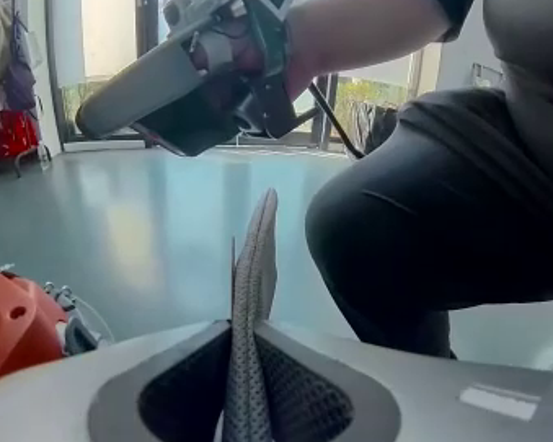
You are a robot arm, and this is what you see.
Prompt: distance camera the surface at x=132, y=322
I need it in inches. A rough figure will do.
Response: Roughly 23 in from the viewpoint.

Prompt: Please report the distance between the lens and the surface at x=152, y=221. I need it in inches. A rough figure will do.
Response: Maybe 40 in.

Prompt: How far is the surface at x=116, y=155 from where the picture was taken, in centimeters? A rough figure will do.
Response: Looks like 166 cm.

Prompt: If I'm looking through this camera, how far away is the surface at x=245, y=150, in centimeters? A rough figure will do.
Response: Close to 200 cm.

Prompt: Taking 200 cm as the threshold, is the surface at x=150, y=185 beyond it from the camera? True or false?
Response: False

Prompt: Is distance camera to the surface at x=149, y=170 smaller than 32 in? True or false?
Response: False

